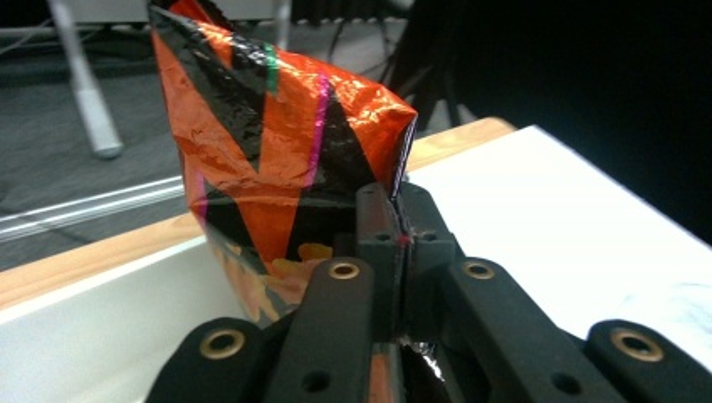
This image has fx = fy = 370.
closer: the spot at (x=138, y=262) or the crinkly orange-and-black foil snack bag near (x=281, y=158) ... the crinkly orange-and-black foil snack bag near (x=281, y=158)
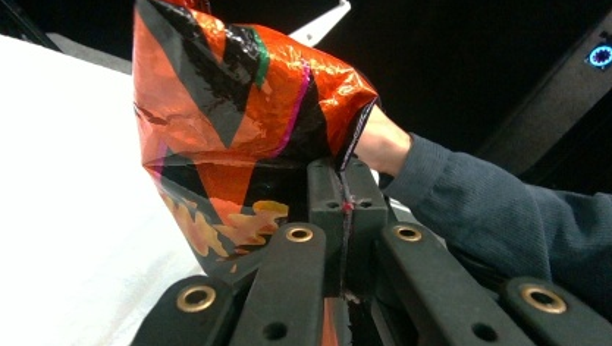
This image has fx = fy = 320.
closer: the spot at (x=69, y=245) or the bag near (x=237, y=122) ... the bag near (x=237, y=122)
